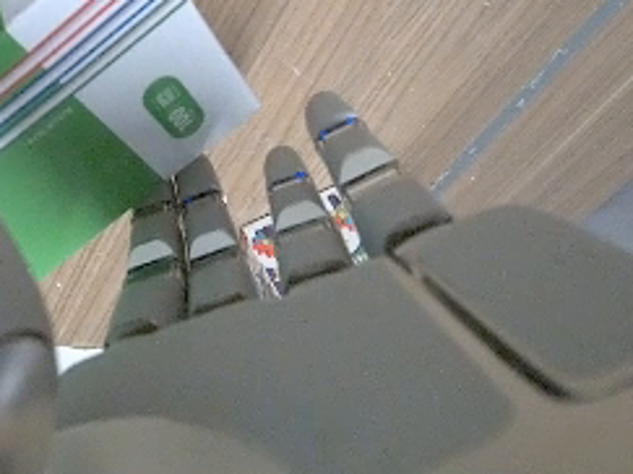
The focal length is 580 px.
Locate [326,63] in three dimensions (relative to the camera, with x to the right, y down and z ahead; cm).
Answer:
(0.3, -7.3, 27.2)

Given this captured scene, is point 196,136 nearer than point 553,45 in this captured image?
Yes

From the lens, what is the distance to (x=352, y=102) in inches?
11.98

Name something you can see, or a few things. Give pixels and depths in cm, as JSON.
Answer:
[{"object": "green box", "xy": [66, 19], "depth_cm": 11.4}]

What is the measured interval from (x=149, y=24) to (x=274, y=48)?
0.12 metres

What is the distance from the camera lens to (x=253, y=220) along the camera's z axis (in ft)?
1.05

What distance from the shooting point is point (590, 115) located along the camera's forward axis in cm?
46.5

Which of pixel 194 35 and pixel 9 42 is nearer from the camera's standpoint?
pixel 9 42

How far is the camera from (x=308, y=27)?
0.25m

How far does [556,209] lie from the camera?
57.1 cm

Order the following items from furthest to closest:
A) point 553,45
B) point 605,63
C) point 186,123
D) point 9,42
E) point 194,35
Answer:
point 605,63 > point 553,45 > point 186,123 > point 194,35 > point 9,42

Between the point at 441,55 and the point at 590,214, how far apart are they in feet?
1.18

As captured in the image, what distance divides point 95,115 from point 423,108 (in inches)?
9.26

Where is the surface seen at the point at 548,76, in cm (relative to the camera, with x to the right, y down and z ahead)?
(12.8, -8.9, 39.2)

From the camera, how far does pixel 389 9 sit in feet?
0.88

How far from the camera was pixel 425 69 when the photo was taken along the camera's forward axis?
0.32 meters

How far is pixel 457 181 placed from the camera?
1.423 feet

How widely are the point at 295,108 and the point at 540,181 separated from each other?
0.28m
